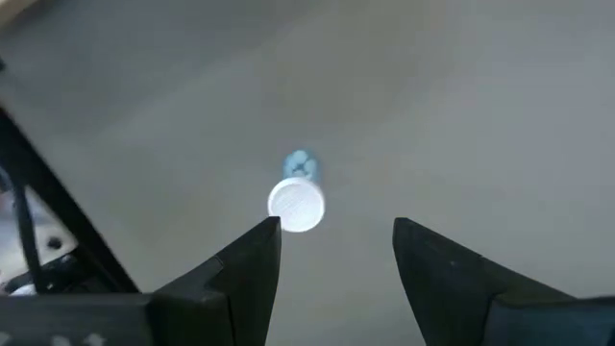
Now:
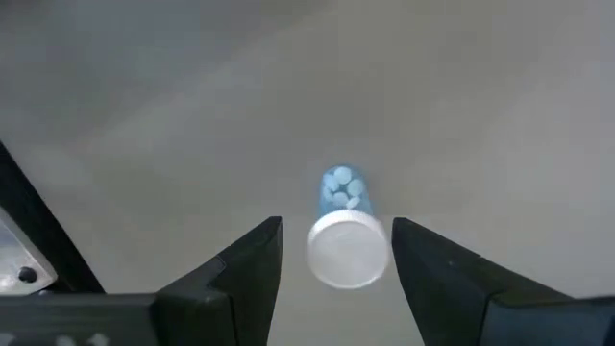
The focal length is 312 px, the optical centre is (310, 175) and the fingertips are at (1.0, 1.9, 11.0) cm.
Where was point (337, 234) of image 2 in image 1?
[289, 192]
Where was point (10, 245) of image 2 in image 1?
[40, 218]
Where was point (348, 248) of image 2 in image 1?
[296, 202]
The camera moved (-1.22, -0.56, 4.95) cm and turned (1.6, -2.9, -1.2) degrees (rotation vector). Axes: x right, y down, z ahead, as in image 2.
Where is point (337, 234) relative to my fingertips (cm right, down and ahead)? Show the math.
Match in image 1: (289, 192)
Lens distortion: small
Without the rotation = (289, 192) rotated by (-1.6, 2.9, 1.2) degrees = (304, 200)
Disparity in y = 200 − 234 = -34 px
Pixels from centre = 200 − 175 = 25 px
Depth = (focal length × move down − pixels from centre × move ahead) / disparity = (312 × (-0.56) − 25 × 4.95) / (-34) = (-174.72 − 123.75) / (-34) = -298.47 / (-34) = 8.8 cm
Right of the camera = (x − centre x) × depth / focal length = (337 − 310) × 8.8 / 312 = 0.8 cm
Down from the camera = (y − centre y) × depth / focal length = (234 − 175) × 8.8 / 312 = 1.7 cm
Offset = (right, down, depth) − fingertips = (0.8, 1.7, 8.8) − (1.0, 1.9, 11.0) = (-0.2, -0.2, -2.2) cm
Is that point where the fingertips would close? yes
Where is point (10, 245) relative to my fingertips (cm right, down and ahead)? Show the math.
Match in image 1: (40, 218)
Lens distortion: small
Without the rotation = (40, 218) rotated by (-1.6, 2.9, 1.2) degrees = (65, 220)
Disparity in x = 65 − 10 = 55 px
Pixels from centre = 65 − 310 = -245 px
Depth = (focal length × move right − pixels from centre × move ahead) / disparity = (312 × (-1.22) − (-245) × 4.95) / 55 = (-380.64 − (-1212.75)) / 55 = 832.11 / 55 = 15.1 cm
Right of the camera ≈ -14.7 cm
Down from the camera ≈ 3.4 cm
Offset = (right, down, depth) − fingertips = (-14.7, 3.4, 15.1) − (1.0, 1.9, 11.0) = (-15.7, 1.5, 4.1) cm
Is that point where the fingertips would close? no
